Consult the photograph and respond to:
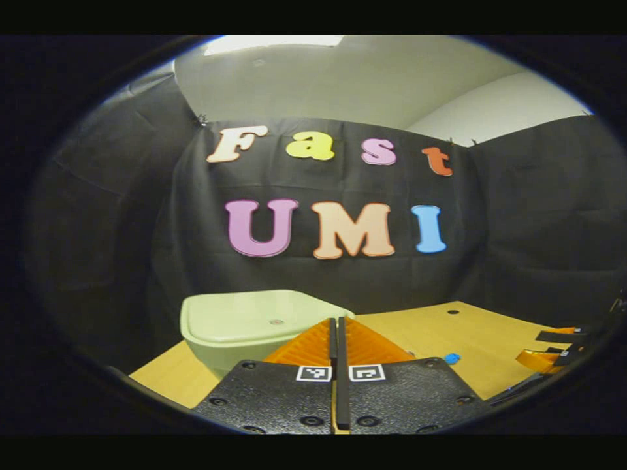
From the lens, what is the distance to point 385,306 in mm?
841

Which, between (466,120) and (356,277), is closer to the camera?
(356,277)

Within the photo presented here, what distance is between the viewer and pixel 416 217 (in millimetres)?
894

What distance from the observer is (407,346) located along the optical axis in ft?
1.67

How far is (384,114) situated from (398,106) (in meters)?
0.24

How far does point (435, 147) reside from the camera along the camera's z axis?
0.97 metres

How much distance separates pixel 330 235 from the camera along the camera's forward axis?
0.86 m

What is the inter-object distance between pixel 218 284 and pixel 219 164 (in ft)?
2.13

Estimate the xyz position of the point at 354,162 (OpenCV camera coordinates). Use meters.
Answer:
(0.197, -0.414, 0.961)

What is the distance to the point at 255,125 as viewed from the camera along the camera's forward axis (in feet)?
3.19

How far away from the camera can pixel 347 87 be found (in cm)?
163.8

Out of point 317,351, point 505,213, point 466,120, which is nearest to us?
point 317,351

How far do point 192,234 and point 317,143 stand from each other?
31.10 inches

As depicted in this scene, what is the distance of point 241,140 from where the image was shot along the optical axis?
93.5 centimetres

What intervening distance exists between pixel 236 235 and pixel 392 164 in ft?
2.81

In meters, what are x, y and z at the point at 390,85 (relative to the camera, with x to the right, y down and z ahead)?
(0.725, -1.781, 1.465)

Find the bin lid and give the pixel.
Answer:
(260, 320)

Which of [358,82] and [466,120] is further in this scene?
[358,82]
